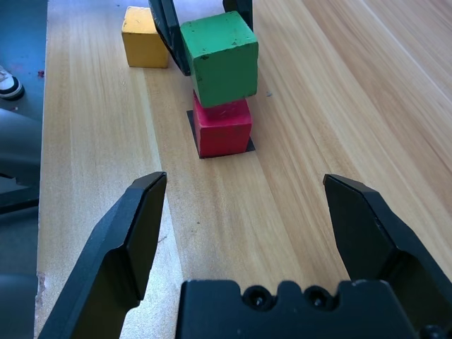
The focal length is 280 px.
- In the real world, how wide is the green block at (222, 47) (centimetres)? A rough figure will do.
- 4 centimetres
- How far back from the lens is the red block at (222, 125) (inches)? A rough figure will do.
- 8 inches
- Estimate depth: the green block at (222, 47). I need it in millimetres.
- 159 millimetres
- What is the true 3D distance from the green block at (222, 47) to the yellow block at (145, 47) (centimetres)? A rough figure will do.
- 13 centimetres
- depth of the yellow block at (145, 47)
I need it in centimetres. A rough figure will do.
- 26 centimetres
